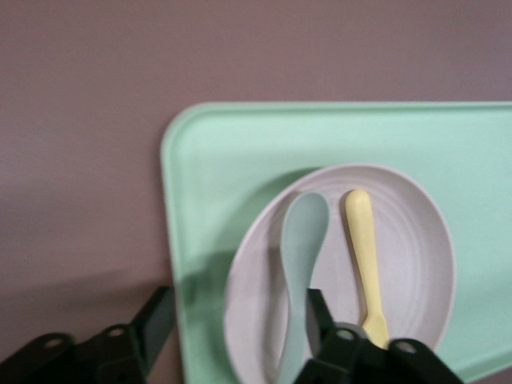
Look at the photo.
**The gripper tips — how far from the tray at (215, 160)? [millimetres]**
Close to 99 mm.

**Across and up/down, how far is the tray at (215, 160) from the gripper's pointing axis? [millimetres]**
It's 19 mm to the left and 82 mm up in the gripper's frame.

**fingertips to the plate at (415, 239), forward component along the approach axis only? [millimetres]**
That'd be 93 mm.

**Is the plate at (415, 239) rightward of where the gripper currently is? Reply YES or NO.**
YES.

